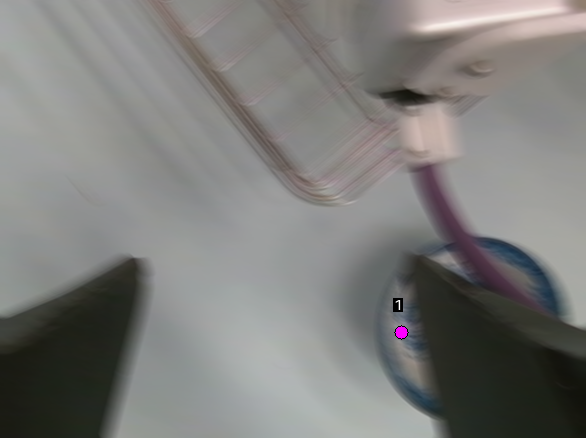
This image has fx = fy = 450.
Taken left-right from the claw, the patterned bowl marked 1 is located 8.4 cm right.
